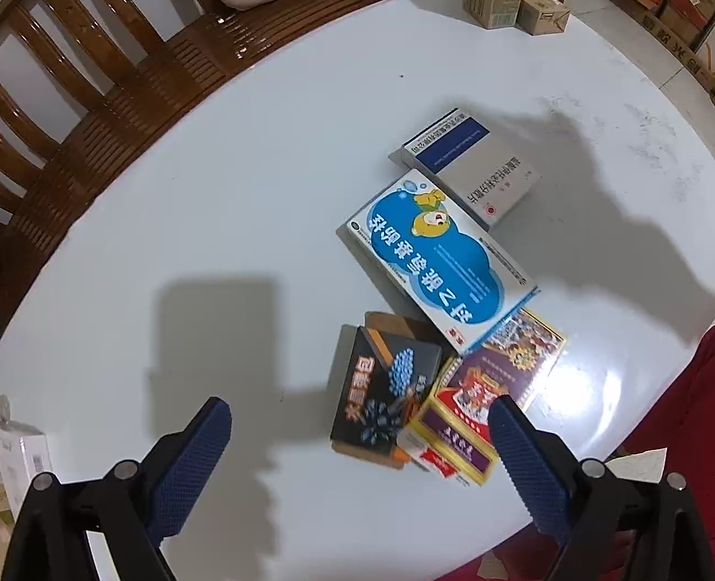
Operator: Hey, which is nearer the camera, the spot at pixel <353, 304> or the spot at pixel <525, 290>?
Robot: spot at pixel <525, 290>
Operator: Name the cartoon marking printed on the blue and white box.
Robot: A yellow cartoon character
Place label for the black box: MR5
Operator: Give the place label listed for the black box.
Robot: MR5
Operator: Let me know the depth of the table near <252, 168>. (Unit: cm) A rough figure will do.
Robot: 26
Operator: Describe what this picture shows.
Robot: A gripper with two dark fingers is above a white table holding several small packages, with a brown wooden chair or bench at the upper left.
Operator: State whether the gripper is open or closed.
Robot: Open
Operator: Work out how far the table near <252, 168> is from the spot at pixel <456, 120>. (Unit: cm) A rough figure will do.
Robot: 17
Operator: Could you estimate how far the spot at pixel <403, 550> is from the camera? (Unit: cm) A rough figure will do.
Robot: 19
